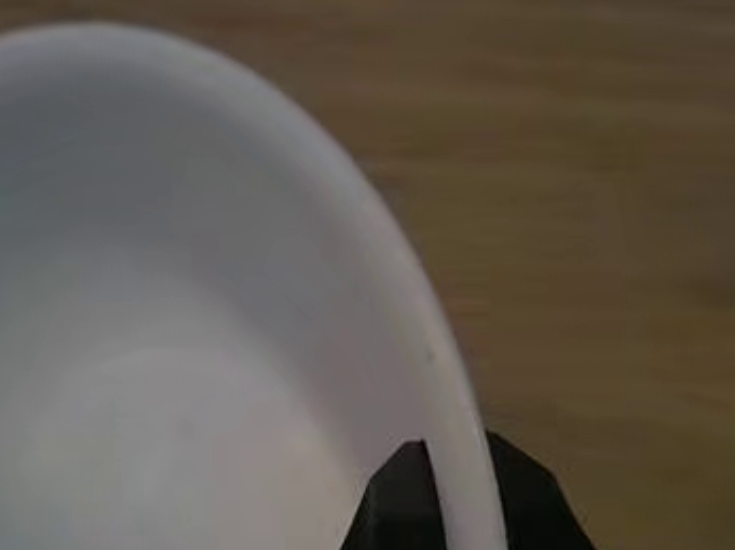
Looking through the camera, the spot at pixel (83, 315) is about 13 centimeters away.
The spot at pixel (292, 115) lies at roughly 9 centimeters from the camera.
Between the spot at pixel (345, 187) and the spot at pixel (86, 215), the one that lies farther from the camera is the spot at pixel (86, 215).
The spot at pixel (105, 500) appears at a camera distance of 13 centimeters.
The range from the camera to the spot at pixel (143, 153) is 11 centimeters.
